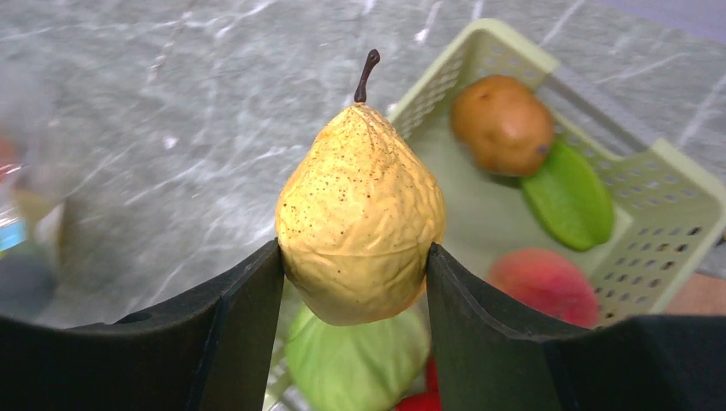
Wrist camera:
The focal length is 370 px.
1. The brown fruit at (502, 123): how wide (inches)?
The brown fruit at (502, 123) has a width of 3.1 inches.
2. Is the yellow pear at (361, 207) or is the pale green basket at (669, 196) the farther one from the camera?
Ranking the yellow pear at (361, 207) and the pale green basket at (669, 196) by depth, the farther comes out as the pale green basket.
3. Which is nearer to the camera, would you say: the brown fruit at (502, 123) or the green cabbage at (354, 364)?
Looking at the brown fruit at (502, 123) and the green cabbage at (354, 364), what sits nearer the lens is the green cabbage.
